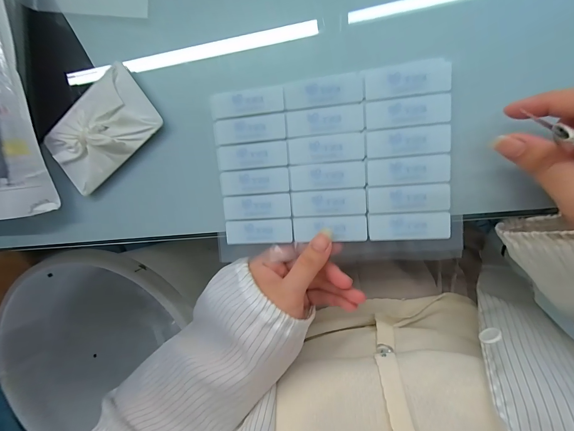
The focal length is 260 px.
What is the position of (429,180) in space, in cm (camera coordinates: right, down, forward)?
(11.0, -2.7, 20.0)

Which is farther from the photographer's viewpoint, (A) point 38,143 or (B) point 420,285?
(B) point 420,285

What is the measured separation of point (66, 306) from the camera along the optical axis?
634 millimetres

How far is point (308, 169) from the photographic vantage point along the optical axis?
216 mm

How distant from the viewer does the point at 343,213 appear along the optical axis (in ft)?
0.707

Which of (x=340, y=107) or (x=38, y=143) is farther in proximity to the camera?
(x=38, y=143)

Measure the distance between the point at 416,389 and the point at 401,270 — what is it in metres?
0.132

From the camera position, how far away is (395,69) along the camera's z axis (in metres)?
0.194

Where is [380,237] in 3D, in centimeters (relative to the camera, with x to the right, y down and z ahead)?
(7.7, 1.8, 21.2)

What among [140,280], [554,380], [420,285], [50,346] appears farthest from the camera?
[50,346]

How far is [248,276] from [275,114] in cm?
13.8

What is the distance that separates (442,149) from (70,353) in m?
0.932

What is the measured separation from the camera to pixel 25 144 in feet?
0.757

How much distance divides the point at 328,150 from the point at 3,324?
2.420 feet

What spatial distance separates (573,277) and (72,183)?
16.05 inches

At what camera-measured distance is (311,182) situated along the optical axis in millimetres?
217

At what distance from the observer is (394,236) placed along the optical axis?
20.9 centimetres

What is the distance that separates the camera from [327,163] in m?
0.213

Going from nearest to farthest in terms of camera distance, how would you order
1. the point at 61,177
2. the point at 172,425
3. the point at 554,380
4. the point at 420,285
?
the point at 554,380
the point at 172,425
the point at 61,177
the point at 420,285

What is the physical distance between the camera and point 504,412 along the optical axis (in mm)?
171

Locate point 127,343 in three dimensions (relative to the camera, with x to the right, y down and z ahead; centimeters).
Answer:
(-50.6, 40.5, 82.3)

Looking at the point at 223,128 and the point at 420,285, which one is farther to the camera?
the point at 420,285

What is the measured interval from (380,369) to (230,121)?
0.246 m
